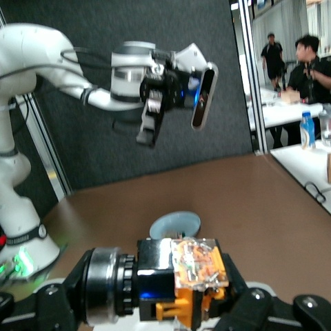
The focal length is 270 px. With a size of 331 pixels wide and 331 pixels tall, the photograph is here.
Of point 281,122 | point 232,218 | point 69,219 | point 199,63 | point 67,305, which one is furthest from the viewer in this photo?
point 281,122

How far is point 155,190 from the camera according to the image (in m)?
1.342

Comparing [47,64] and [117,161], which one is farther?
[117,161]

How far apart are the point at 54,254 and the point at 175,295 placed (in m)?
0.957

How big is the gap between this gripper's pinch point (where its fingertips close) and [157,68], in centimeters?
35.5

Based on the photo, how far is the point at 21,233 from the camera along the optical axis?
34.62 inches

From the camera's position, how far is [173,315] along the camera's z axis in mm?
116

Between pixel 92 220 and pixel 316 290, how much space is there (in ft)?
2.986

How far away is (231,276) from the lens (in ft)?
0.404

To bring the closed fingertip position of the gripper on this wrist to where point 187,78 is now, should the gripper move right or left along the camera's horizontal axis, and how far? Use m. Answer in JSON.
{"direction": "right", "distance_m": 0.042}

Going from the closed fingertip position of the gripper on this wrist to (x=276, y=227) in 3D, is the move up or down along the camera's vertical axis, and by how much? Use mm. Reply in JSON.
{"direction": "down", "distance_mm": 134}

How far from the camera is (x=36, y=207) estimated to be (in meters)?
1.420

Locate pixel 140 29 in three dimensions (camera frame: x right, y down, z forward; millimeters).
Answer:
(-129, -701, 1383)

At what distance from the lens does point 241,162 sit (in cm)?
139.4

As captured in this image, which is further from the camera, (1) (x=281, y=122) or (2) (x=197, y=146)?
(1) (x=281, y=122)

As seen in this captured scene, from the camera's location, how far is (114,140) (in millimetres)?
1547

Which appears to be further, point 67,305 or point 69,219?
point 69,219

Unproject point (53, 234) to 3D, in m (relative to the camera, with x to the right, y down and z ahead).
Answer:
(-0.481, 0.298, 1.165)

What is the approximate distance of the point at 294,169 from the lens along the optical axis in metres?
1.163

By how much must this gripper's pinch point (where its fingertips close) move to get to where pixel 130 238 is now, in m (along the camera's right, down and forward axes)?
(-0.123, 0.206, 0.817)

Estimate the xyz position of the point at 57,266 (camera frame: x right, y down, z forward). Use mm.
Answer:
(-370, 347, 928)

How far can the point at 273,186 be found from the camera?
107.4 centimetres

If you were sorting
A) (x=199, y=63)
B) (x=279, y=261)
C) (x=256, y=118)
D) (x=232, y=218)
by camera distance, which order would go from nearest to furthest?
(x=199, y=63) < (x=279, y=261) < (x=232, y=218) < (x=256, y=118)

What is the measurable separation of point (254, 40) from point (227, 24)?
6.62 inches

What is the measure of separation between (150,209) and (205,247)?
1034 mm

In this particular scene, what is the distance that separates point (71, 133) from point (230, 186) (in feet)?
3.084

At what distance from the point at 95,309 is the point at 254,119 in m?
1.445
